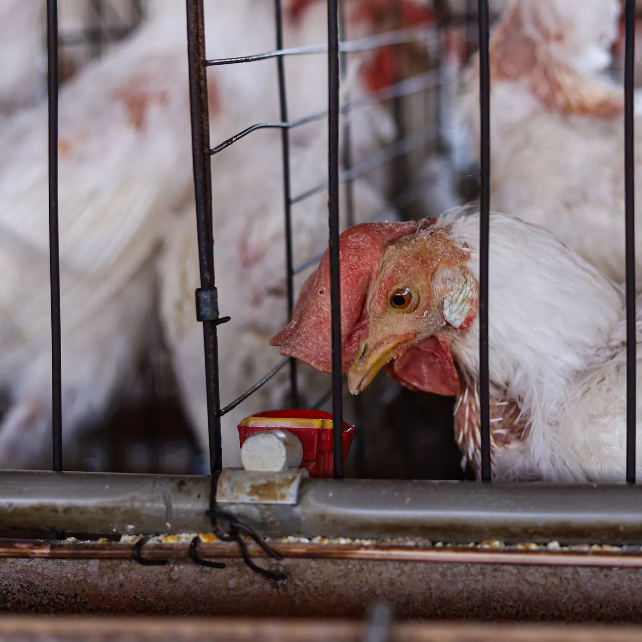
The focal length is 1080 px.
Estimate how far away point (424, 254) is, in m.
0.49
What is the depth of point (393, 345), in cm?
49.5
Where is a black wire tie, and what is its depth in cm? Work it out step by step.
Location: (242, 544)
Opposite edges: (207, 510), (283, 579)
Size in the image = √((283 − 207)² + (579 − 510)²) = 103 px
Actual size ≈ 3.8 cm
Depth = focal length × actual size ÷ size in the image = 1080 × 3.8 ÷ 103 = 39.8 cm
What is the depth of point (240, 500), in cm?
40.7
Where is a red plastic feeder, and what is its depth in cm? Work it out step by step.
Location: (306, 434)
Opposite edges: (246, 417), (349, 452)
Size in the image = √((349 − 246)² + (452 − 417)²) = 109 px
Actual size ≈ 4.6 cm
Depth = focal length × actual size ÷ size in the image = 1080 × 4.6 ÷ 109 = 45.6 cm
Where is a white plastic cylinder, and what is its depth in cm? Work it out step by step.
Location: (271, 451)
Opposite edges: (241, 454), (302, 448)
Size in the image = √((302 − 241)² + (454 − 448)²) = 61 px
Actual size ≈ 2.4 cm
Depth = focal length × actual size ÷ size in the image = 1080 × 2.4 ÷ 61 = 42.5 cm
